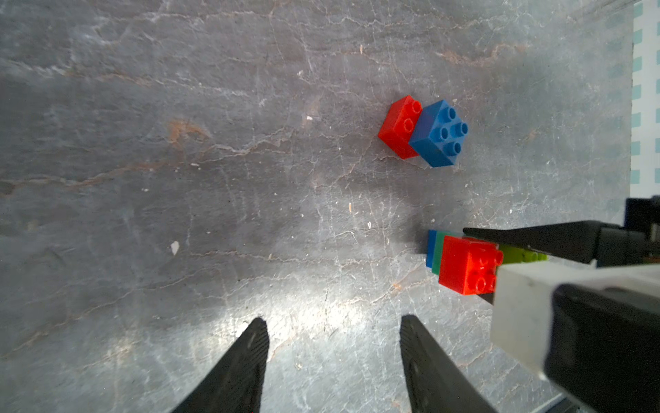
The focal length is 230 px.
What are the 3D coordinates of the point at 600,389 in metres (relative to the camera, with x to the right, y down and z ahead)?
(0.071, 0.047, 0.061)

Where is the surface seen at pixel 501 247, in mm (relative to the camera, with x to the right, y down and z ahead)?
(125, 32, 169)

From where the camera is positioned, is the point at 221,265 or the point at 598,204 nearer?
the point at 221,265

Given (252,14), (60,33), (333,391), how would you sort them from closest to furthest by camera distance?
1. (60,33)
2. (252,14)
3. (333,391)

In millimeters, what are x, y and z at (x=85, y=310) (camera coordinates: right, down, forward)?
(-114, 48, 107)

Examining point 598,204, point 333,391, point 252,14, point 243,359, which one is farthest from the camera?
point 598,204

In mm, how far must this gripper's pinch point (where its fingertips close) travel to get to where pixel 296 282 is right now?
62

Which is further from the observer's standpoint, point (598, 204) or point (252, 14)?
point (598, 204)

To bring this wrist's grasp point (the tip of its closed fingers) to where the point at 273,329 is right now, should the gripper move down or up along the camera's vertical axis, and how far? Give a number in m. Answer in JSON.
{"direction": "down", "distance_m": 0.025}

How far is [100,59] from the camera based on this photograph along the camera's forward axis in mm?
110

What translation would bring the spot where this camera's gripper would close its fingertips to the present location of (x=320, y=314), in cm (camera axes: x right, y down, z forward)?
(-0.8, 2.3, 6.5)

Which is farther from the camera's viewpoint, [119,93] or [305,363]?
[305,363]

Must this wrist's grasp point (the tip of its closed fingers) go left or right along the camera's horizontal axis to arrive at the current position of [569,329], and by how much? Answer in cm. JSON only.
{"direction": "right", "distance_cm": 7.1}

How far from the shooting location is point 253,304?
14.1cm

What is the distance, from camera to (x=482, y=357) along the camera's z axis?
0.803ft

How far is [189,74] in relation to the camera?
12.6cm

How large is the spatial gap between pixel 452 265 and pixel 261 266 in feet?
0.411

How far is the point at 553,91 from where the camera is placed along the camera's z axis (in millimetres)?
324

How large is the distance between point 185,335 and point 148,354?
1.7 cm

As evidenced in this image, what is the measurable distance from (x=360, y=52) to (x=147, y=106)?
0.144 meters

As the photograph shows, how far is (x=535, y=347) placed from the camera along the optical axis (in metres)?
0.077

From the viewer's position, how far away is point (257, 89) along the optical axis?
0.142m

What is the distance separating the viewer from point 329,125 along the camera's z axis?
165 millimetres

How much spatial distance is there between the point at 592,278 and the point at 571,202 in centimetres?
39.7

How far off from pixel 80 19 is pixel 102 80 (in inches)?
1.01

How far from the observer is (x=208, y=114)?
0.427ft

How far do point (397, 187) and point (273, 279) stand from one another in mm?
118
